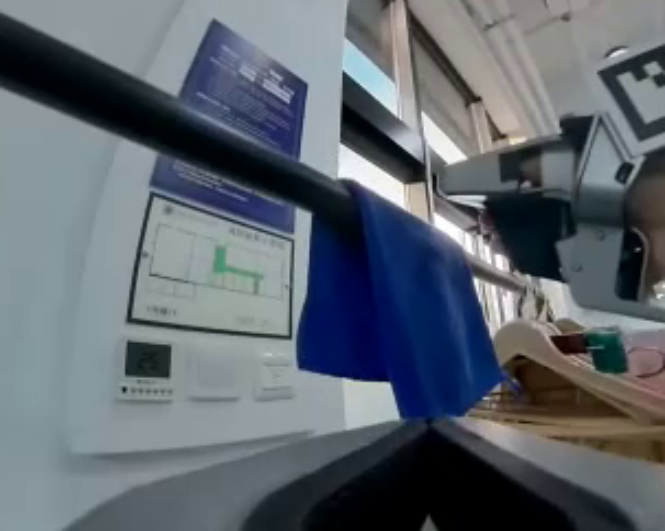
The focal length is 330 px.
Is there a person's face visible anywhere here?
No, no face is visible.
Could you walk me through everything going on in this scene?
A blue cloth hangs over a dark horizontal rail that runs across the view, with a robotic gripper reaching in from the right and dark gripper parts along the bottom edge. Behind the rail is a white wall with a blue poster, a framed floor plan, a small digital display panel and switches. Tall windows let in light, and several light-colored hangers are gathered at the right.
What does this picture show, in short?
It shows a piece of fabric draped over a rail in a bright indoor space, with robotic equipment nearby.
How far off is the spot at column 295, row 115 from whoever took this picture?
0.812 m.
